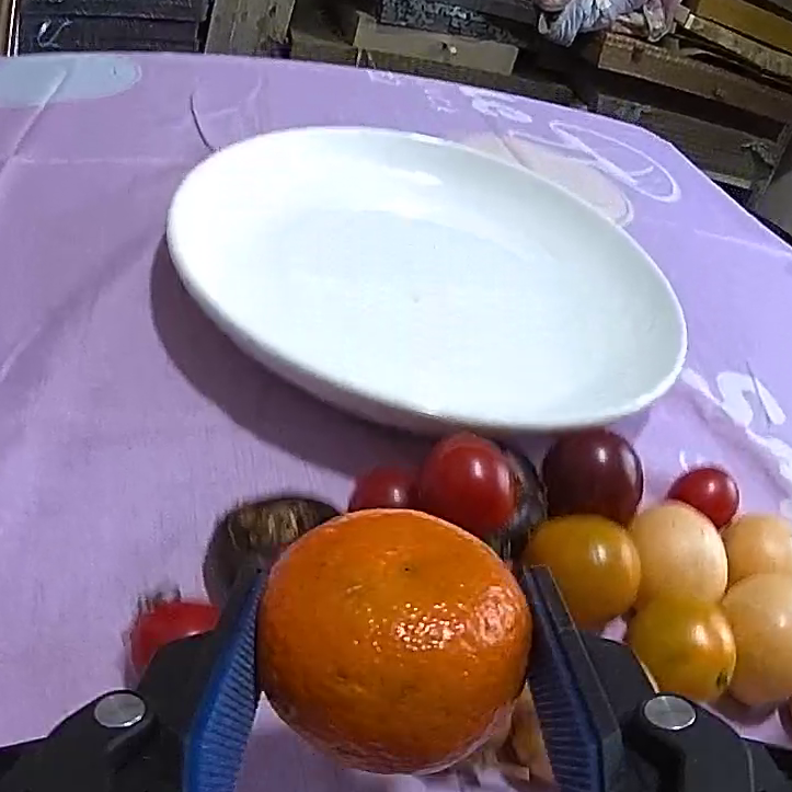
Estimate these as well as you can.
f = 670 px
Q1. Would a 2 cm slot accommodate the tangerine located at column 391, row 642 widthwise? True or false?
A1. False

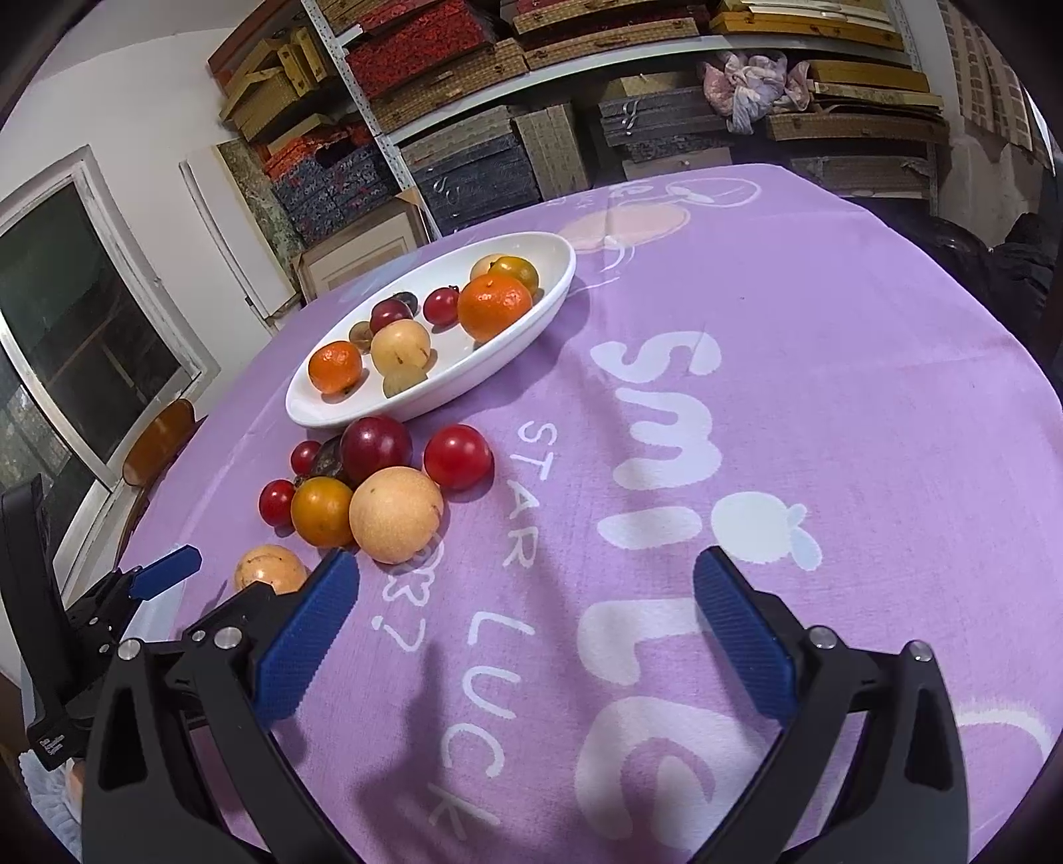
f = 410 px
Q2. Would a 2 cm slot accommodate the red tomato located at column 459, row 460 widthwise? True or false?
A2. False

